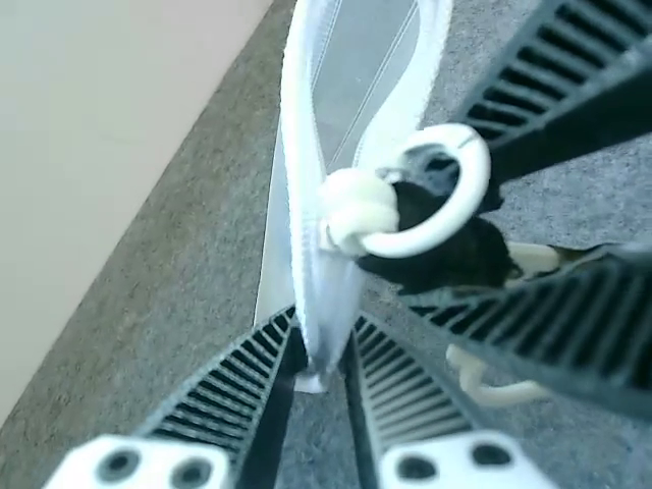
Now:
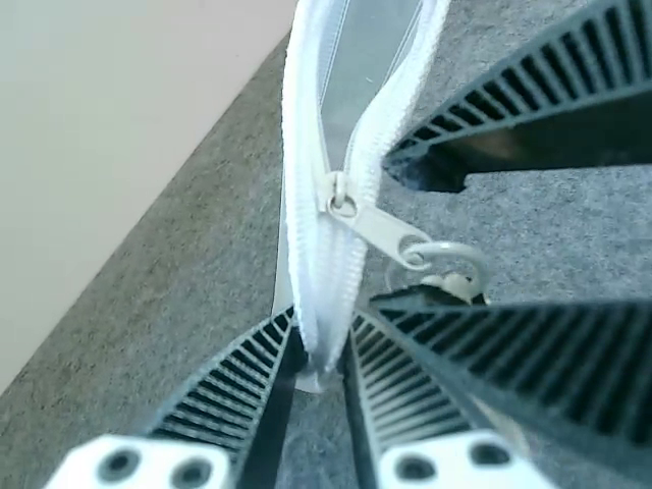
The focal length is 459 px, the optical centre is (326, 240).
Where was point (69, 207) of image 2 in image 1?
[44, 240]
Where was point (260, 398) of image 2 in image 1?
on the gripper
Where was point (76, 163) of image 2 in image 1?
[46, 196]
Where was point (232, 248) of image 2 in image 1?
[209, 263]
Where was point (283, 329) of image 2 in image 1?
on the gripper
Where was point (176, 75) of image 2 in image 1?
[138, 97]
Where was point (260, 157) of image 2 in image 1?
[229, 170]
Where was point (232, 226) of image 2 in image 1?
[207, 243]
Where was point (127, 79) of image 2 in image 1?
[88, 107]
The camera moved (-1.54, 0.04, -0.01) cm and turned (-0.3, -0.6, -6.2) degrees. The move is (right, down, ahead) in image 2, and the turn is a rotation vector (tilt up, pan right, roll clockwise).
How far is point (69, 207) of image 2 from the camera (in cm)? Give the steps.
In image 1: (44, 240)
Lens distortion: small
With the camera's turn undone = (44, 240) rotated by (0.3, 0.6, 6.2) degrees = (52, 208)
Shift in x = 52 − 69 = -17 px
Pixels from centre = 52 − 326 = -274 px
Depth = (focal length × move right − pixels from centre × move ahead) ÷ shift = (459 × (-1.54) − (-274) × (-0.01)) ÷ (-17) = (-706.86 − 2.74) ÷ (-17) = -709.6 ÷ (-17) = 41.7 cm
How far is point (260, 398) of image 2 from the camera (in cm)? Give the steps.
In image 1: it moves with the camera, so can't triangulate
Estimated depth ≈ 9.7 cm
